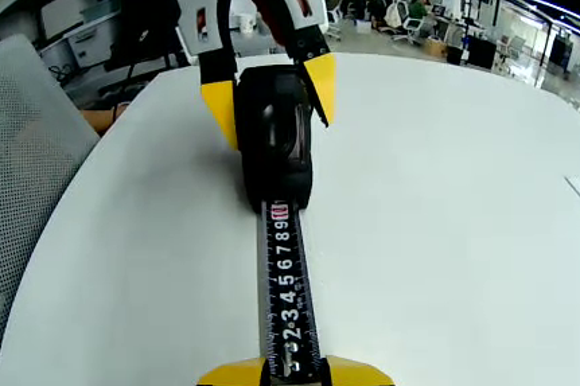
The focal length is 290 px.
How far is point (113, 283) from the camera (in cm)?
15.5
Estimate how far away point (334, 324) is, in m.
0.14
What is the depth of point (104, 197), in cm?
21.4
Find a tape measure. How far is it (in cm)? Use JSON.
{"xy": [291, 322], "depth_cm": 12.5}
